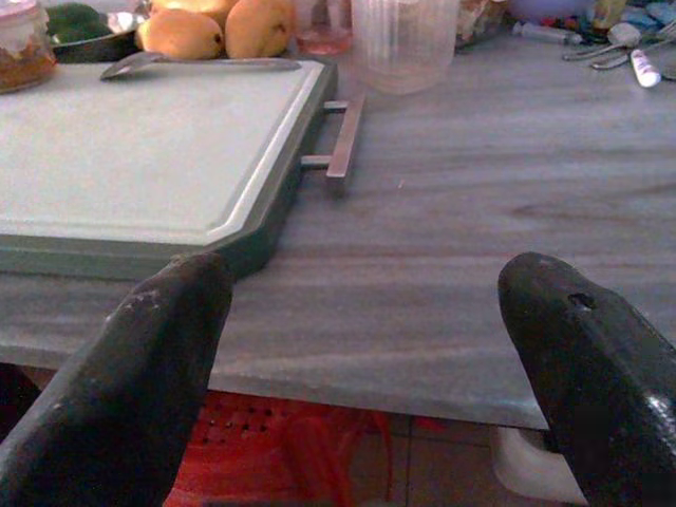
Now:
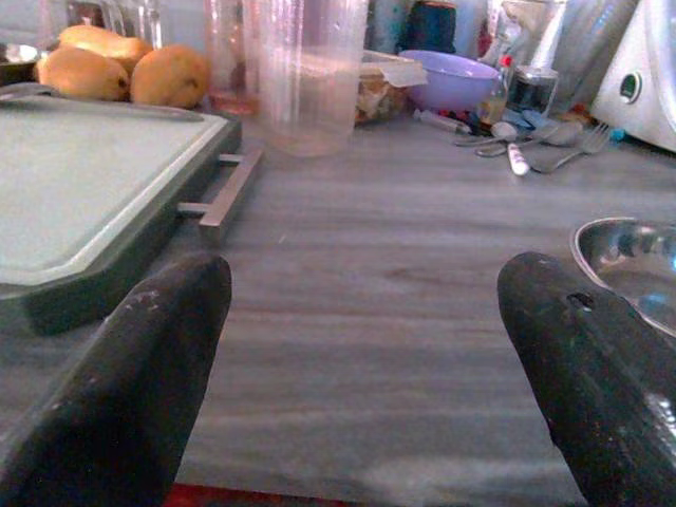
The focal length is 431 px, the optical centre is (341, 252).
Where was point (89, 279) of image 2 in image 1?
[247, 237]
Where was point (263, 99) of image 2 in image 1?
[357, 37]
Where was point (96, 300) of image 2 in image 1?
[253, 254]
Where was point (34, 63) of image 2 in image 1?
[134, 31]
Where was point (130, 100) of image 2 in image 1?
[227, 56]
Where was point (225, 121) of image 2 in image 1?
[322, 67]
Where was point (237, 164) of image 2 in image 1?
[344, 110]
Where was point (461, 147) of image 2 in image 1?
[572, 61]
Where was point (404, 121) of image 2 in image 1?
[503, 39]
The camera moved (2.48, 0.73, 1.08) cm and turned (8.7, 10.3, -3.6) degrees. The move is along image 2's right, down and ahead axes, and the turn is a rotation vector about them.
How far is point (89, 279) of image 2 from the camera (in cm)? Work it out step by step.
Match in image 1: (247, 237)
Lens distortion: small
With the camera's turn undone = (247, 237) rotated by (-8.7, -10.3, 3.6) degrees = (160, 295)
Shift in x = 160 − 89 = 71 px
Pixels from centre = 160 − 341 = -181 px
Depth = (focal length × move right − pixels from centre × move ahead) / shift = (431 × 2.48 − (-181) × 1.08) / 71 = (1068.88 − (-195.48)) / 71 = 1264.36 / 71 = 17.8 cm
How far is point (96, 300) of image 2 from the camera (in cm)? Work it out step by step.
Match in image 1: (253, 254)
Lens distortion: small
With the camera's turn undone = (253, 254) rotated by (-8.7, -10.3, 3.6) degrees = (164, 314)
Shift in x = 164 − 96 = 68 px
Pixels from centre = 164 − 341 = -177 px
Depth = (focal length × move right − pixels from centre × move ahead) / shift = (431 × 2.48 − (-177) × 1.08) / 68 = (1068.88 − (-191.16)) / 68 = 1260.04 / 68 = 18.5 cm
